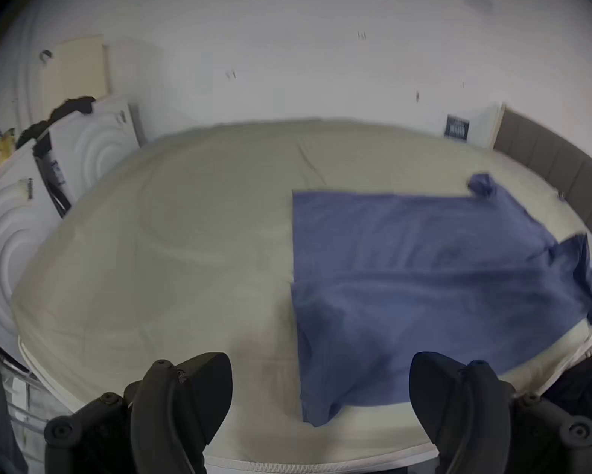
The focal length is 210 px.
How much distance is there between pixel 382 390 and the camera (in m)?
0.15

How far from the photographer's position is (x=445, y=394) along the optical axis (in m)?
0.05

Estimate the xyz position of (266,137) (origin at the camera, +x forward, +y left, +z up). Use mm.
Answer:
(691, 107, 345)

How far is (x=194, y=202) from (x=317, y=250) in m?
0.27

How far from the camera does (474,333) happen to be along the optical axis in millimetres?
171

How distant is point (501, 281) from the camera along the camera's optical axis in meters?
0.21

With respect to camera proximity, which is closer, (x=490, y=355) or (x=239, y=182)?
(x=490, y=355)

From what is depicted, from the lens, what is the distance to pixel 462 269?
23.2 cm

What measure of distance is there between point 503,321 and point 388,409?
19.8 cm

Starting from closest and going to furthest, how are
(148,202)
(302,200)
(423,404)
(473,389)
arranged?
(473,389) < (423,404) < (302,200) < (148,202)

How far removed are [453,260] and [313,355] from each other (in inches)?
9.29

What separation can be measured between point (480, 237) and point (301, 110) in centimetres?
101.7

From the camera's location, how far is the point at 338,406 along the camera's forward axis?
0.471 ft

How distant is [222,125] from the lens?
3.099ft

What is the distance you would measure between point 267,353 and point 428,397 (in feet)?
0.51

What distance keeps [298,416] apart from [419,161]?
0.65 metres

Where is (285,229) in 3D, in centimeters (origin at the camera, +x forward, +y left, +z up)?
(31.4, 1.5, 1.1)

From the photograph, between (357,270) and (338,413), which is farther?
(357,270)

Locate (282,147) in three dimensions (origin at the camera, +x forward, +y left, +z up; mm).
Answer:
(587, 42, 257)

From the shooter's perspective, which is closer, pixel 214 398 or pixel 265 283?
pixel 214 398

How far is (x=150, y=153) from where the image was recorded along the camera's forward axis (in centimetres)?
73.0

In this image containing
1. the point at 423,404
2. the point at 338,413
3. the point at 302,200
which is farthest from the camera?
the point at 302,200

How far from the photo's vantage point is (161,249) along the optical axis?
29.9 cm
